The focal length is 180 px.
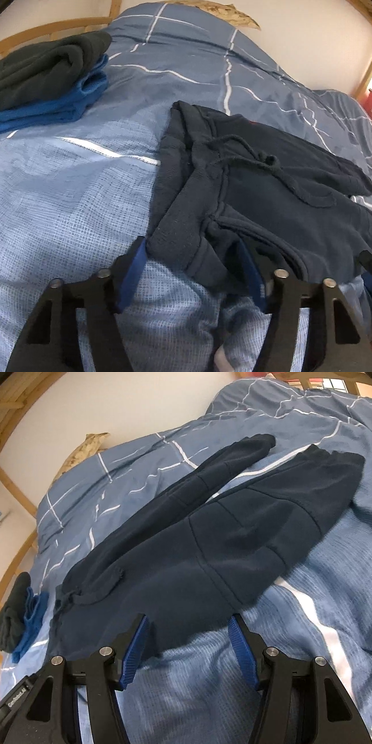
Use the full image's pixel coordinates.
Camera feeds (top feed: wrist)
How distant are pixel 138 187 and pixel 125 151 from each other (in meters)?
0.049

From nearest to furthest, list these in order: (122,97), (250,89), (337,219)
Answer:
(337,219), (122,97), (250,89)

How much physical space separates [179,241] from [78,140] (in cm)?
14.3

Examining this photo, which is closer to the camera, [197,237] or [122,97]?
[197,237]

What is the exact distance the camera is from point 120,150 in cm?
16.8

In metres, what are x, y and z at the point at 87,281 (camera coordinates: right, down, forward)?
(-0.047, 0.044, 0.064)

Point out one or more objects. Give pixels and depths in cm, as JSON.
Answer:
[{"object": "drawstring", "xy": [251, 154], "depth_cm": 16.2}, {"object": "bed", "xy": [50, 185], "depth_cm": 11.7}, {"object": "waistband", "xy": [176, 243], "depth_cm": 10.3}, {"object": "navy pants", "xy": [265, 195], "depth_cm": 14.1}]

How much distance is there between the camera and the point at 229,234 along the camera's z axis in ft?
0.361

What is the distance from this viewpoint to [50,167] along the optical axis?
0.424ft

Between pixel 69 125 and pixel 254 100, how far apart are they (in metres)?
0.368

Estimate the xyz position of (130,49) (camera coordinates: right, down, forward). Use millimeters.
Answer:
(-186, -451, 430)

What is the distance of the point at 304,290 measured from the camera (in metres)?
0.056

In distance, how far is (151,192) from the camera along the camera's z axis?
0.146m

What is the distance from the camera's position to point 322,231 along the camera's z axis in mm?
138

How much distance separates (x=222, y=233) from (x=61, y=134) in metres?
0.204

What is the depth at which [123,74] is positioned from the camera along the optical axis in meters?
0.304

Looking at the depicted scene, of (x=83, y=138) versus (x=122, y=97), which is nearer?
(x=83, y=138)

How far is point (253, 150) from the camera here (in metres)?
0.163
